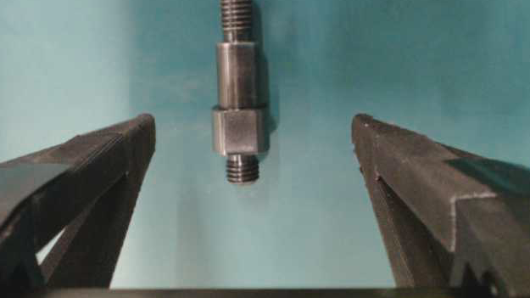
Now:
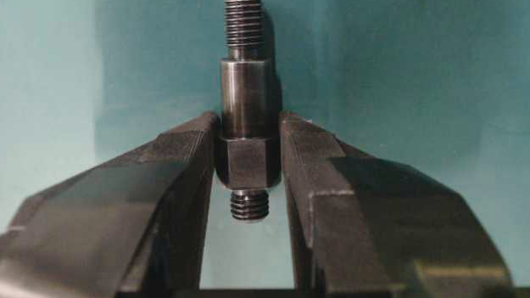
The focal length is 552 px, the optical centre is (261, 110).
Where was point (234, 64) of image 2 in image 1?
[228, 45]
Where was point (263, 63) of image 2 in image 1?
[253, 44]
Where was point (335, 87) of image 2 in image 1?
[315, 68]
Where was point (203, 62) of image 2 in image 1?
[200, 44]
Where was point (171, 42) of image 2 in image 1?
[172, 26]
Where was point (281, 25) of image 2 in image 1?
[269, 12]
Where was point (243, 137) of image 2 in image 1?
[237, 108]
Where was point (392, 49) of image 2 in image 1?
[365, 35]
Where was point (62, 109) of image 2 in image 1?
[73, 85]
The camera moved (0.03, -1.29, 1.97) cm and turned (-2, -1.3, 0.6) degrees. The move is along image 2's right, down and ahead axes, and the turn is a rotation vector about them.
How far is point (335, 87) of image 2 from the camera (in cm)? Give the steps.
Same point in image 1: (315, 68)
Lens distortion: small
Without the rotation = (315, 68) rotated by (2, 1.3, -0.6) degrees = (327, 48)
Disparity in y = 48 - 87 = -39 px
Pixels from centre = 48 - 110 = -62 px
Depth = (focal length * move down - pixels from centre * move ahead) / disparity = (552 * (-1.29) - (-62) * 1.97) / (-39) = (-712.08 - (-122.14)) / (-39) = -589.94 / (-39) = 15.1 cm
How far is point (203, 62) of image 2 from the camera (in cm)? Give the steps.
Same point in image 1: (200, 44)
Lens distortion: small
Without the rotation = (200, 44) rotated by (2, 1.3, -0.6) degrees = (212, 25)
Disparity in y = 25 - 62 = -37 px
Pixels from centre = 25 - 110 = -85 px
Depth = (focal length * move down - pixels from centre * move ahead) / disparity = (552 * (-1.29) - (-85) * 1.97) / (-37) = (-712.08 - (-167.45)) / (-37) = -544.63 / (-37) = 14.7 cm
